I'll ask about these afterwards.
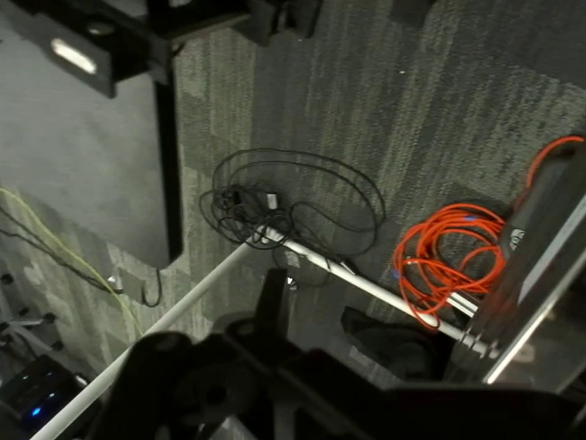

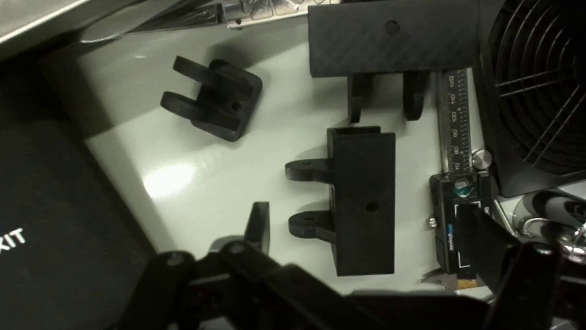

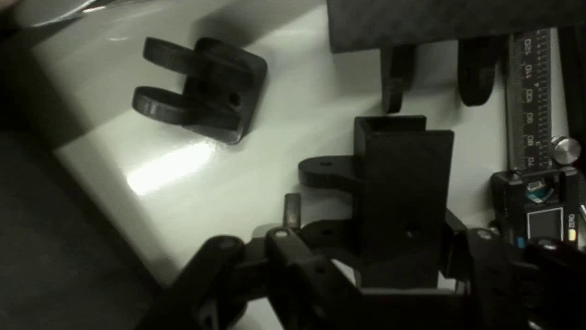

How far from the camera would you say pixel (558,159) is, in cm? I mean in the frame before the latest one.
around 20.1 cm
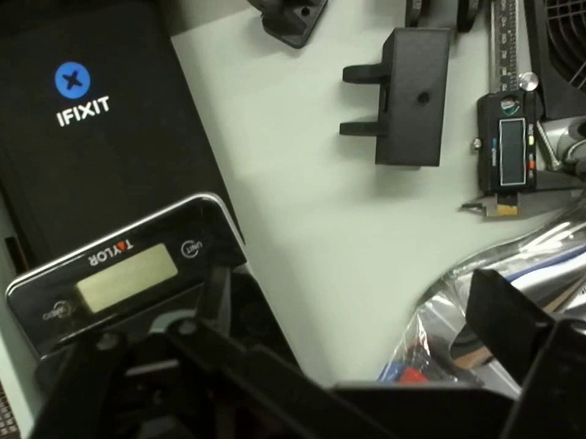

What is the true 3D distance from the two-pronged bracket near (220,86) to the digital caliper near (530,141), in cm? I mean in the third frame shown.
around 13.5 cm
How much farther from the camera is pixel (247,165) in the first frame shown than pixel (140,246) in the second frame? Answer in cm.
117.0 cm
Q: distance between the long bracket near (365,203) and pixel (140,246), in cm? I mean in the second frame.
around 13.5 cm
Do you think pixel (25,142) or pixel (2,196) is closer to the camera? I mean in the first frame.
pixel (25,142)
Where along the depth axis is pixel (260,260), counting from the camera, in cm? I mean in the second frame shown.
around 10.7 cm
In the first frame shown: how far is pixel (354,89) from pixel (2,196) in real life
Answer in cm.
around 200.8 cm
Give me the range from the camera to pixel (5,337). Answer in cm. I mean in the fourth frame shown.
around 26.0 cm
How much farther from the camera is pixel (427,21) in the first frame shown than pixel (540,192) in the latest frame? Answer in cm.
60.3 cm
